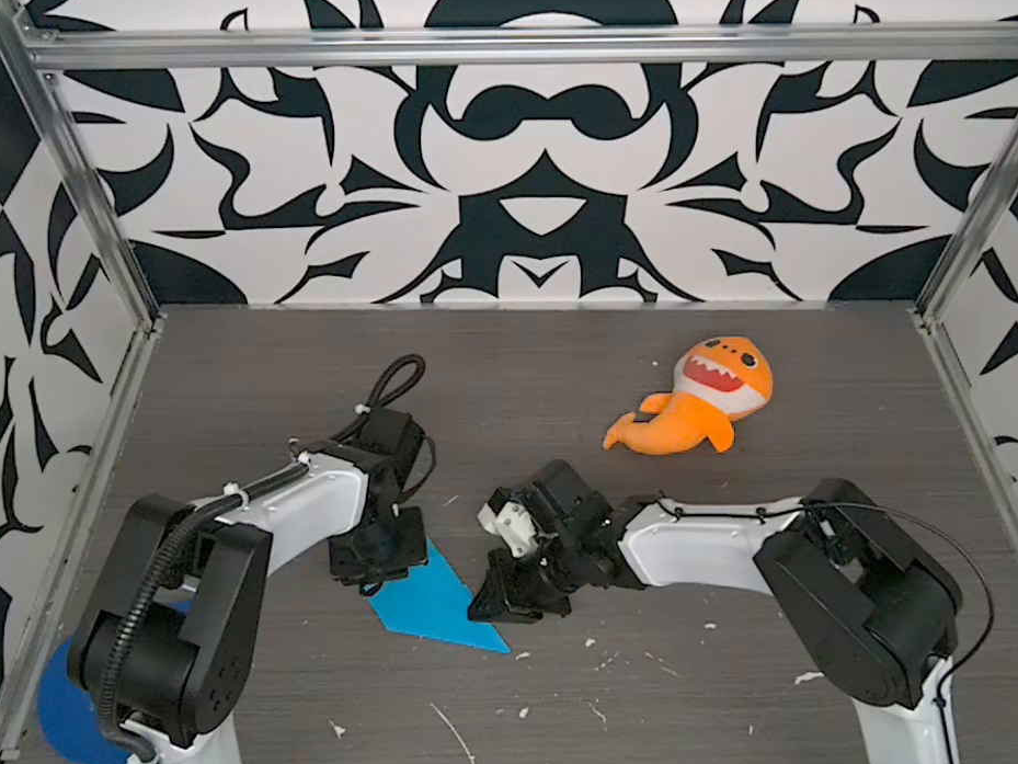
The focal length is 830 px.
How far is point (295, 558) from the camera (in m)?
0.616
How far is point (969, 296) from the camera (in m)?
1.222
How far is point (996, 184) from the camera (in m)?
1.106
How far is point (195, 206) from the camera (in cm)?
115.2
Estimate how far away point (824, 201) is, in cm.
116.2
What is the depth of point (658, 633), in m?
0.917
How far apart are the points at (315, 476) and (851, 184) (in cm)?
86.4
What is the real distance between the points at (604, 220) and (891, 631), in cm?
75.9
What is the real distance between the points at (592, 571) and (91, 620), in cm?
41.0
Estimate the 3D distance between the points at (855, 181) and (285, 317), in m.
0.842
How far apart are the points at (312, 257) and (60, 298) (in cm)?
33.6
